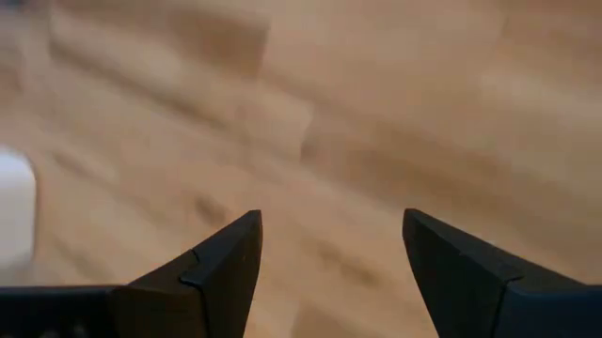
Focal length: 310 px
Which one's further back, the spot at (578,126) or the spot at (502,275)?
Answer:
spot at (578,126)
Which one's further back, the spot at (501,64) or the spot at (289,289)?
Answer:
spot at (289,289)
Which one's further back, the spot at (494,235) or the spot at (294,51)?
Answer:
spot at (294,51)
Depth of the spot at (539,169) from the viewer? I need it in cm. Number only.
Answer:
16.8
What distance separates the spot at (501,64) from the spot at (578,126)? I need it in cm. Number only.
Answer:
5.1
